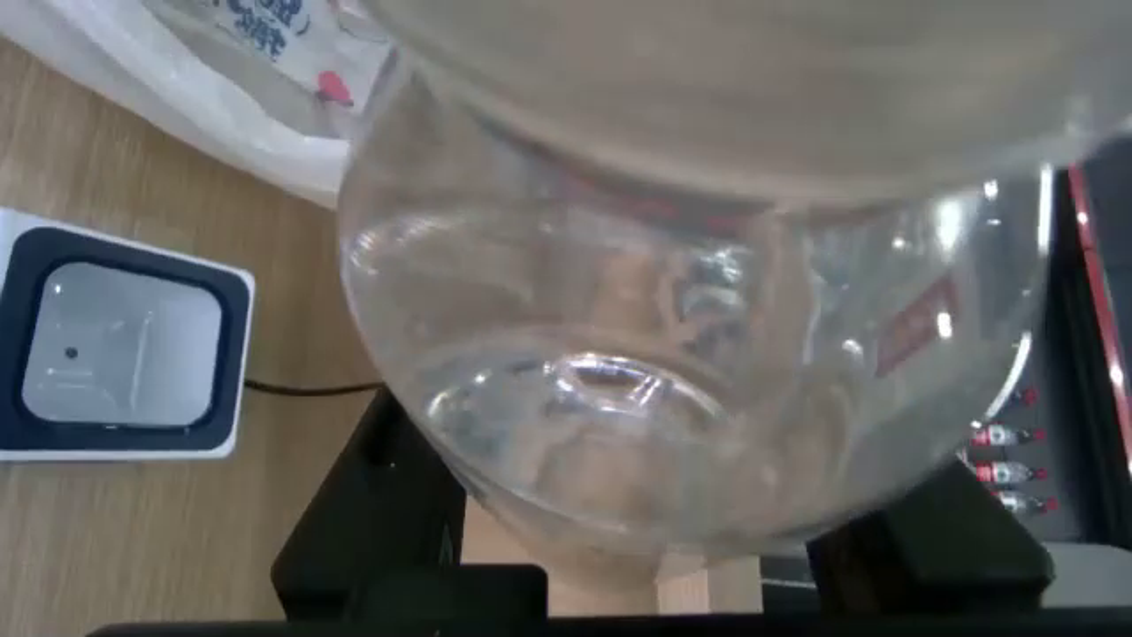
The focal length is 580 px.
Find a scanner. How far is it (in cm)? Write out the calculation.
Pixel: (124, 363)
Edges: (127, 241), (127, 459)
Apparent span = 459 - 241 = 218 px
True span ≈ 11.1 cm
Depth = focal length · true span / apparent span = 580 · 11.1 / 218 = 29.5 cm
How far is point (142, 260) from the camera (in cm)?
29.8
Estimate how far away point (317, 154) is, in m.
0.374
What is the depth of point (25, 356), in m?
0.252
